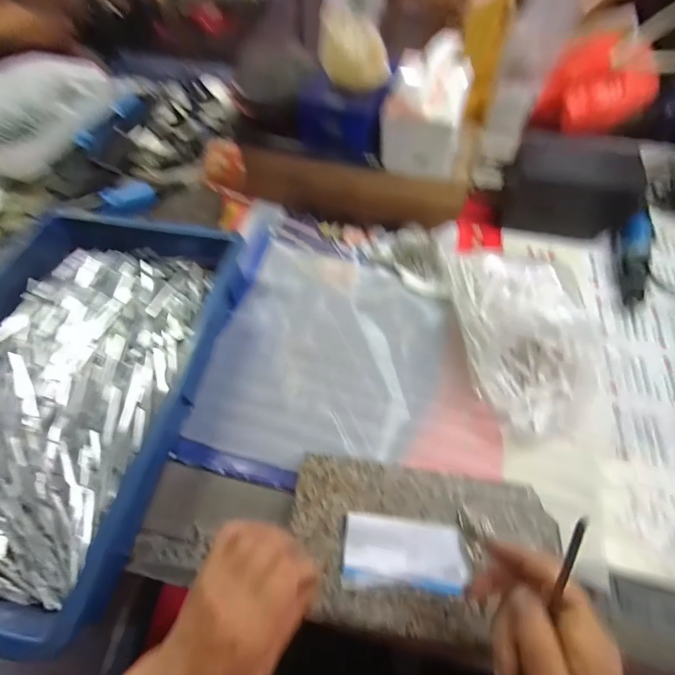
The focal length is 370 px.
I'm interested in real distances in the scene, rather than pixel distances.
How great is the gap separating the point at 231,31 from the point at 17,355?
4.955 ft

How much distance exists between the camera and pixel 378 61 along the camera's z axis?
417 millimetres

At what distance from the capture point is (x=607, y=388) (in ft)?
1.45

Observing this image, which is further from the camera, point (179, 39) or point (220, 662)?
point (179, 39)

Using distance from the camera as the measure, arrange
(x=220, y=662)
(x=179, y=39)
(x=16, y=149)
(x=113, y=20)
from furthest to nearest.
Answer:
(x=179, y=39)
(x=113, y=20)
(x=16, y=149)
(x=220, y=662)

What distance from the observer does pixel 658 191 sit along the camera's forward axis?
61.0 cm

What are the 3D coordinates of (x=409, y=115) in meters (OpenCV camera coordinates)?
(0.085, -0.262, 0.431)

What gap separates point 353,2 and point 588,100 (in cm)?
51.4

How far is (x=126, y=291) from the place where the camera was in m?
0.48

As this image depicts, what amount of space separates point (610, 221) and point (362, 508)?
61.6cm

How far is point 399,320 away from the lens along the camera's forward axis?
489 millimetres

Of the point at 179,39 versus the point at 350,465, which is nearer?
the point at 350,465

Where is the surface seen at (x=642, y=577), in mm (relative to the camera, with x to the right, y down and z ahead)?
(281, 221, 337)

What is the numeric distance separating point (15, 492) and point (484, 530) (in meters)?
0.44

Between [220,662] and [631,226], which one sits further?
[631,226]

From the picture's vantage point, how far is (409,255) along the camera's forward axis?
526 mm

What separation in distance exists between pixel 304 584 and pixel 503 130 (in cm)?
82.6

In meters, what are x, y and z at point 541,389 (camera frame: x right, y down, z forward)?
(0.227, 0.058, 0.406)

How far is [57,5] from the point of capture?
3.003ft

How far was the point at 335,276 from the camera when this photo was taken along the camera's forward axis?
21.08 inches

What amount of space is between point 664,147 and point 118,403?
0.94m

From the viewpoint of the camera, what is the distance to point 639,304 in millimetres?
485

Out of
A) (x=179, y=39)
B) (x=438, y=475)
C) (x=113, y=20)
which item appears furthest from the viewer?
(x=179, y=39)
